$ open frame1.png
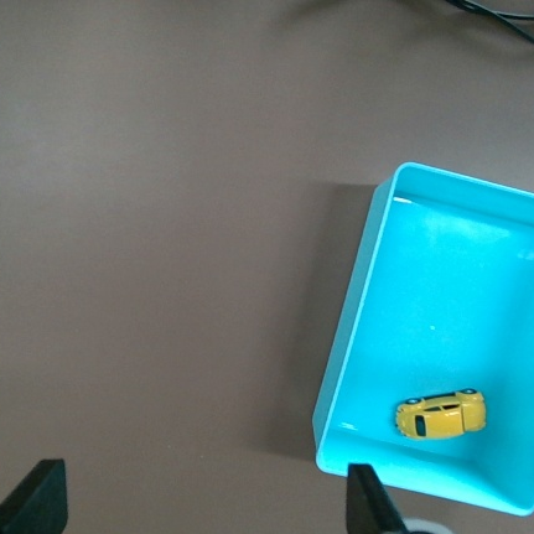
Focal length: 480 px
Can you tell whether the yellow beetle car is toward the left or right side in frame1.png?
Right.
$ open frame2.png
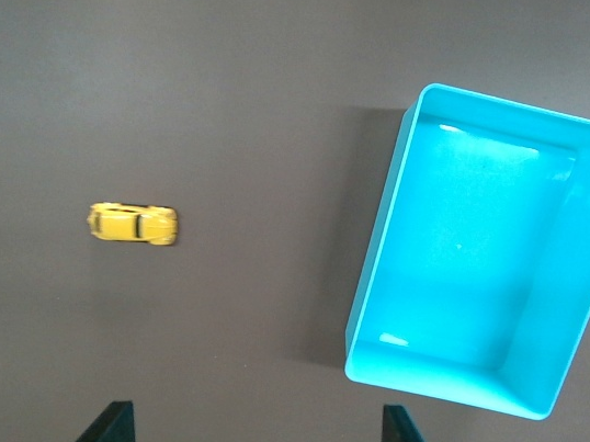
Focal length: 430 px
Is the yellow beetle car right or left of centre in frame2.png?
Left.
